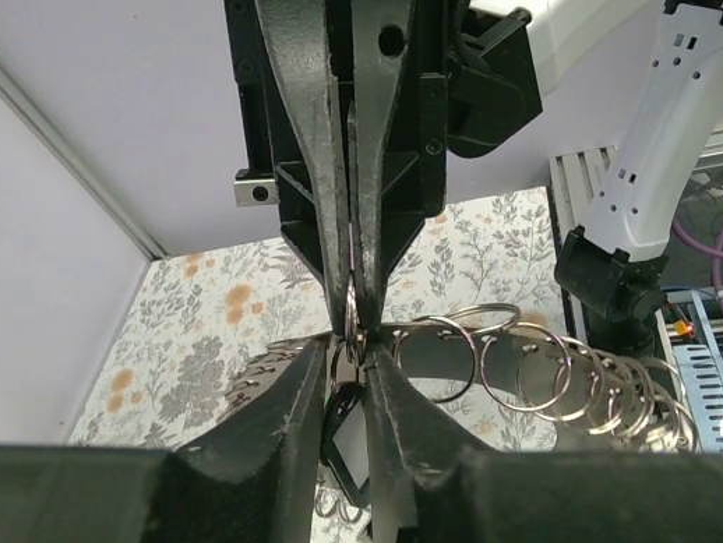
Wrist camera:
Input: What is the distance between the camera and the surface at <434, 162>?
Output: Approx. 7.6 in.
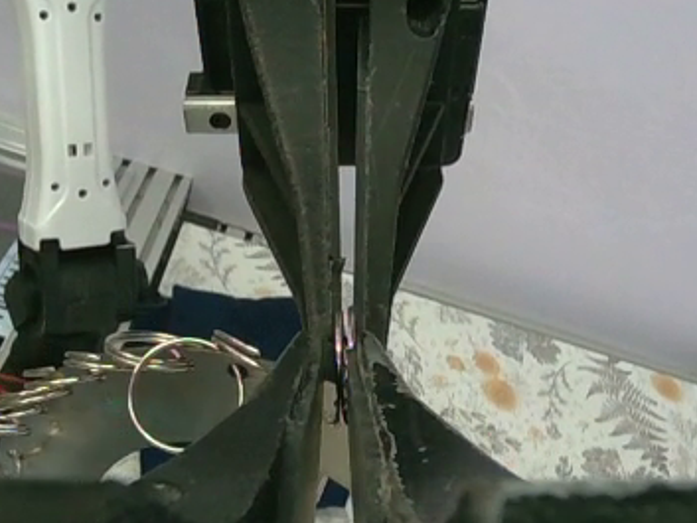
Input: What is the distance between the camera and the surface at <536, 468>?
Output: Approx. 28.9 in.
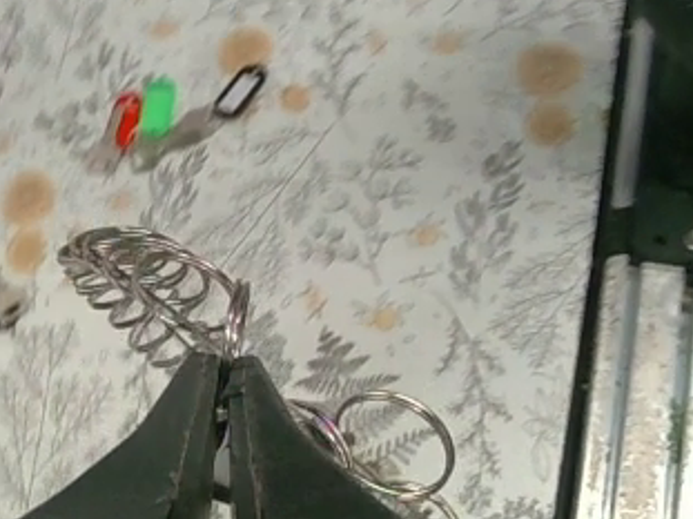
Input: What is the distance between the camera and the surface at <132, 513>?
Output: Approx. 3.1 in.
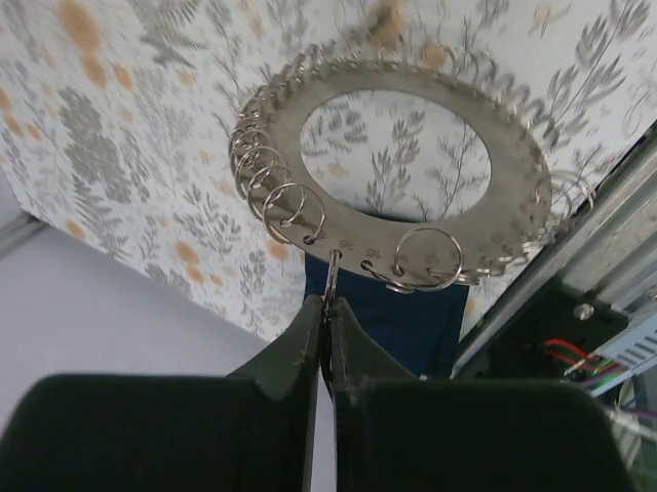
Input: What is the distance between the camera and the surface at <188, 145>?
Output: Approx. 16.3 in.
